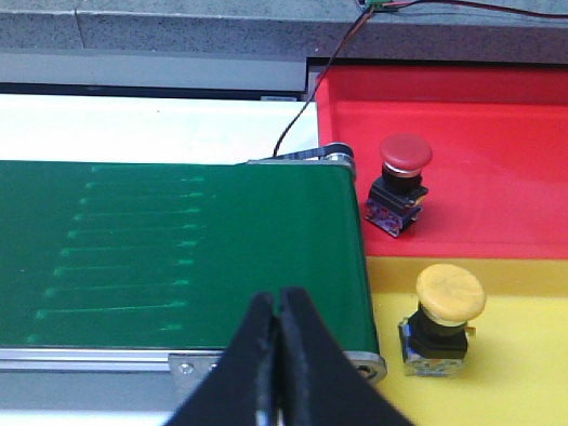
- Estimate the distance between the camera and point (131, 370). I need it in cm. Answer in JSON.
- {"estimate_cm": 29.0}
- which one is more distant point (555, 216) or point (98, 110)
Answer in JSON.
- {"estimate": "point (98, 110)"}
- Find the distance between point (73, 21) and the camera. I need it in cm. Answer in JSON.
- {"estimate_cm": 49.7}
- What's the depth to point (498, 401) in cm? Answer in JSON.
- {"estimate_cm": 33.4}
